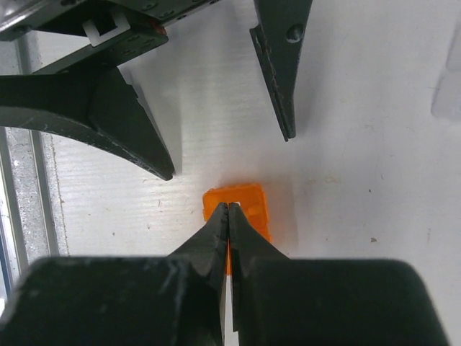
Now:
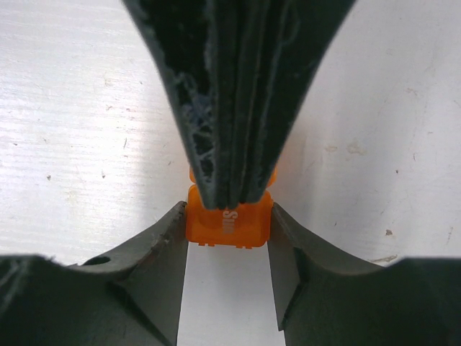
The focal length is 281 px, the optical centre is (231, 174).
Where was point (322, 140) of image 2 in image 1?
[302, 176]
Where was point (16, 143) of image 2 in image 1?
[90, 214]
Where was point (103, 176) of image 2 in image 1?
[148, 228]
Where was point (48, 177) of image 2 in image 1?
[113, 233]
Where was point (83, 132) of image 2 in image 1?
[131, 200]
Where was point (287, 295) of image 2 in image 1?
on the gripper
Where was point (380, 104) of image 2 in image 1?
[344, 141]
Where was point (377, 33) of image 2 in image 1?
[330, 88]
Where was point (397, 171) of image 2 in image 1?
[370, 191]
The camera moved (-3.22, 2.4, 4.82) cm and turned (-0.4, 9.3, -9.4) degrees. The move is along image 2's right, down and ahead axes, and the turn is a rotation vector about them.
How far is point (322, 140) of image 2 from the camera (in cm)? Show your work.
In image 1: (302, 176)
Lens distortion: small
Corrected for the turn = (302, 176) rotated by (0.4, -9.3, 9.4) degrees = (254, 182)
Disparity in x = 254 - 322 = -68 px
Pixels from centre = 254 - 231 = 23 px
Depth = (focal length * move right - pixels from centre * move ahead) / disparity = (281 * (-3.22) - 23 * 4.82) / (-68) = (-904.82 - 110.86) / (-68) = -1015.68 / (-68) = 14.9 cm
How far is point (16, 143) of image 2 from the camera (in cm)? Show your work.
In image 1: (90, 214)
Lens distortion: small
Corrected for the turn = (90, 214) rotated by (0.4, -9.3, 9.4) degrees = (22, 186)
Disparity in y = 186 - 143 = 43 px
Pixels from centre = 186 - 174 = 12 px
Depth = (focal length * move down - pixels from centre * move ahead) / disparity = (281 * 2.4 - 12 * 4.82) / 43 = (674.4 - 57.84) / 43 = 616.56 / 43 = 14.3 cm
